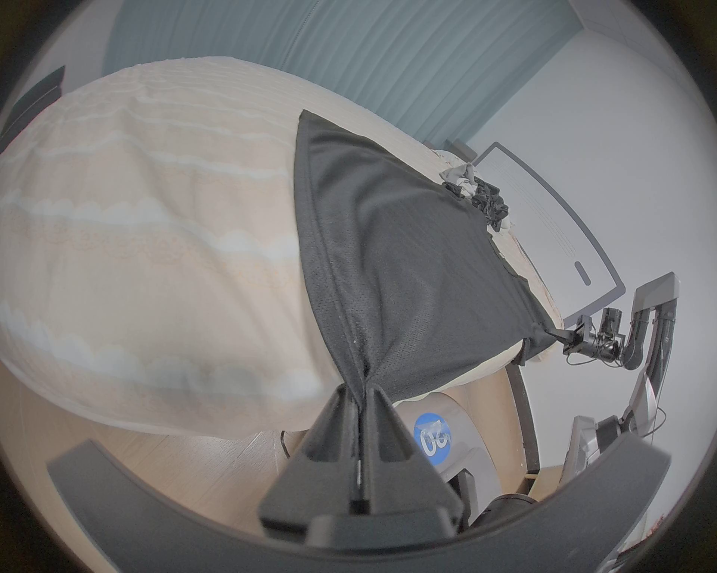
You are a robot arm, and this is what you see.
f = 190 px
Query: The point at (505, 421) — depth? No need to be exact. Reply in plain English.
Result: Looking through the camera, the point at (505, 421) is about 80 cm away.
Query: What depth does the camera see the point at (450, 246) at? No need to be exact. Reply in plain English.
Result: The distance from the camera to the point at (450, 246) is 27 cm.
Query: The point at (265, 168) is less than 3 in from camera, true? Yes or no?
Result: No
